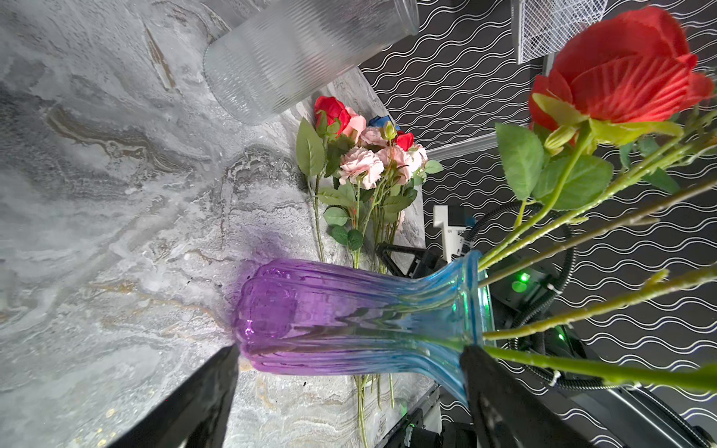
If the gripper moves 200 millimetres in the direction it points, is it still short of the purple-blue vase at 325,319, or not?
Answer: No
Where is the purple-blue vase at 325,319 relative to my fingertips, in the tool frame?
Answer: 2.1 centimetres left, then 8.2 centimetres down, then 8.7 centimetres forward
